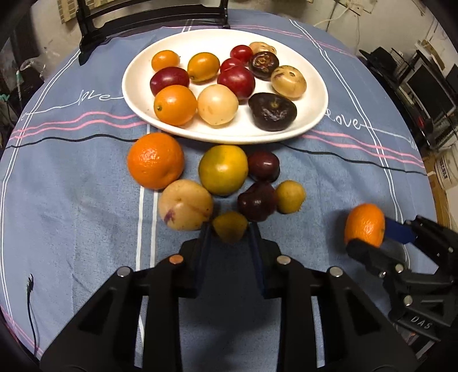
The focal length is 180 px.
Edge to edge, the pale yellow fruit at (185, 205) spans 4.0 cm.
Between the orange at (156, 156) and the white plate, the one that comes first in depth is the orange.
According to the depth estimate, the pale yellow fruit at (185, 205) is 11.5 cm from the camera.
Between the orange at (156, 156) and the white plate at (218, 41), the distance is 24.4 cm.
